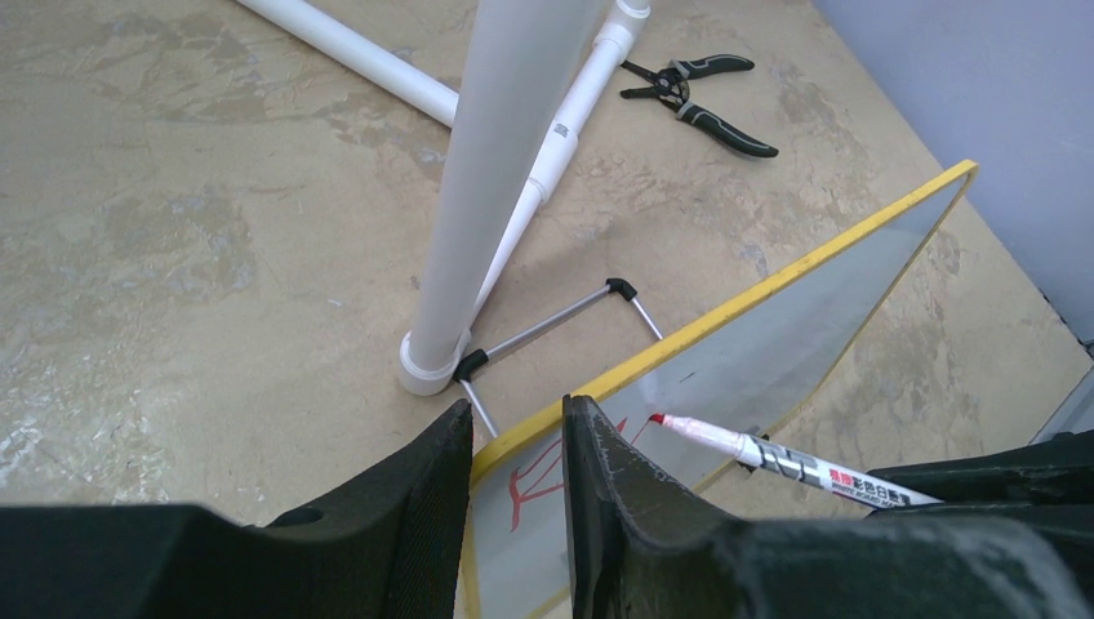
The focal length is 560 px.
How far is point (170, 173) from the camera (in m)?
0.348
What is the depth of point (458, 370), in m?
0.350
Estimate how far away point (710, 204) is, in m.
0.496
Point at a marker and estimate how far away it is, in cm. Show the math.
Position in the image: (750, 450)
Edge pixels: (650, 417), (911, 505)
Span in the image = sqrt((911 - 650)**2 + (505 - 417)**2) = 275 px
Physical span ~ 9.7 cm
Depth = focal length * physical span / span in the image = 560 * 9.7 / 275 = 19.8 cm
